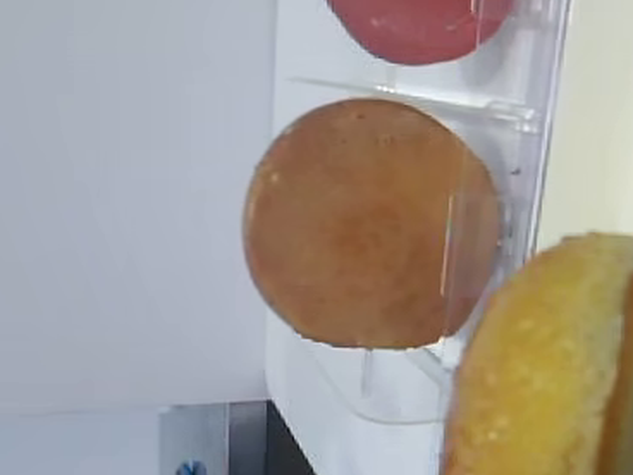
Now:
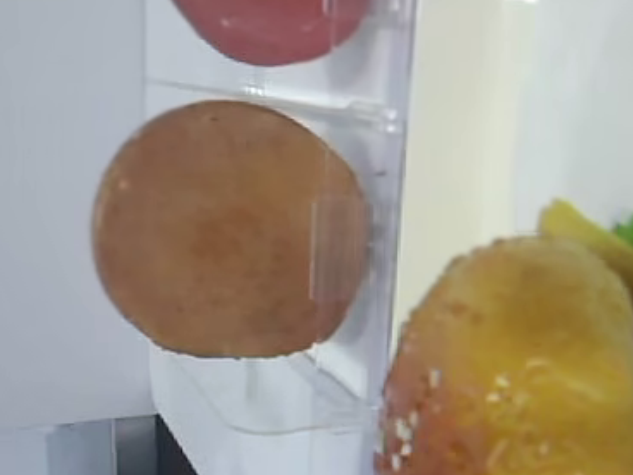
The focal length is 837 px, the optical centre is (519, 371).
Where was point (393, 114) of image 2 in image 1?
[529, 114]
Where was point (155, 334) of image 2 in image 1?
[297, 322]
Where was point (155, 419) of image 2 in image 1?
[267, 404]
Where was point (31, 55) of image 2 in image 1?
[171, 54]
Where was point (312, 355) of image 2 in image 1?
[435, 349]
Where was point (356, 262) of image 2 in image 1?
[486, 259]
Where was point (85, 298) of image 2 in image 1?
[209, 286]
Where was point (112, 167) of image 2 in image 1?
[266, 162]
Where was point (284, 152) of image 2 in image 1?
[425, 150]
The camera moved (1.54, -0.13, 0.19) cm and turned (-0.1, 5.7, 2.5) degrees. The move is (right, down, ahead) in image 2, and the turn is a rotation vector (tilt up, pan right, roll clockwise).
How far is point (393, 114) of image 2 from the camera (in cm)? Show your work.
Match in image 1: (529, 114)
Lens distortion: small
Without the rotation = (529, 114) rotated by (0.1, -5.7, -2.5) degrees = (434, 113)
Parallax in x = 434 - 393 = 41 px
Pixels from centre = 434 - 519 = -85 px
Depth = (focal length * move right - pixels from centre * move ahead) / parallax = (837 * 1.54 - (-85) * 0.19) / 41 = (1288.98 - (-16.15)) / 41 = 1305.13 / 41 = 31.8 cm
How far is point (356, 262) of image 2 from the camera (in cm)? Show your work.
Match in image 1: (486, 259)
Lens distortion: small
Without the rotation = (486, 259) rotated by (0.1, -5.7, -2.5) degrees = (397, 260)
Parallax in x = 397 - 356 = 41 px
Pixels from centre = 397 - 519 = -122 px
Depth = (focal length * move right - pixels from centre * move ahead) / parallax = (837 * 1.54 - (-122) * 0.19) / 41 = (1288.98 - (-23.18)) / 41 = 1312.16 / 41 = 32.0 cm
